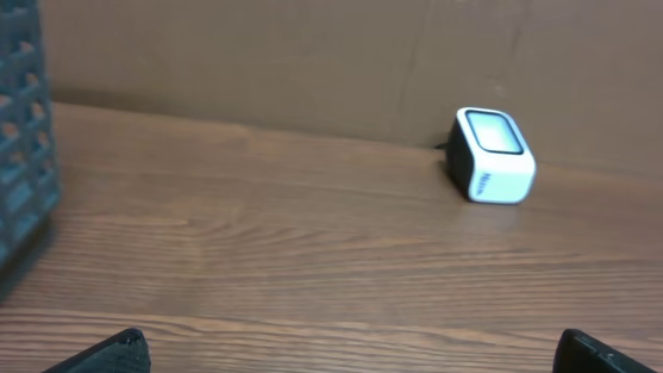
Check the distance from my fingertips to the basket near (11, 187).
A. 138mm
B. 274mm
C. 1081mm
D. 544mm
B.
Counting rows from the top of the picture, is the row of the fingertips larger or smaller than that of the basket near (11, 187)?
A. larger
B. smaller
A.
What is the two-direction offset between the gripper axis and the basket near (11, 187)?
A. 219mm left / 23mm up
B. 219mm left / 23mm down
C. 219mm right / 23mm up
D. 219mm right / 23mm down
B.
